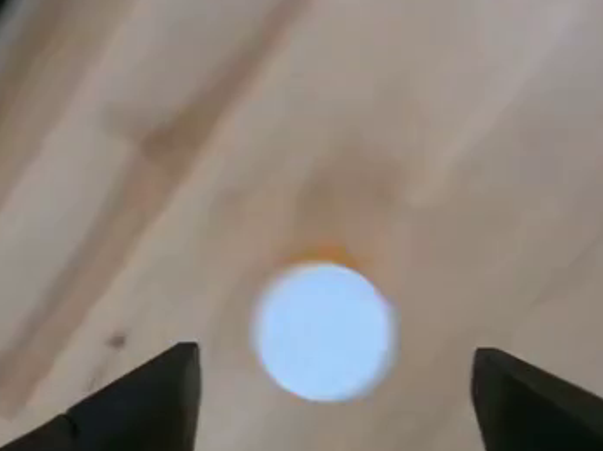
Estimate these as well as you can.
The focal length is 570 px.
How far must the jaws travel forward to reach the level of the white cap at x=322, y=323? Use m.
0.068 meters
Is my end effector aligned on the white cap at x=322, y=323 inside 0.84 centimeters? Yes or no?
no
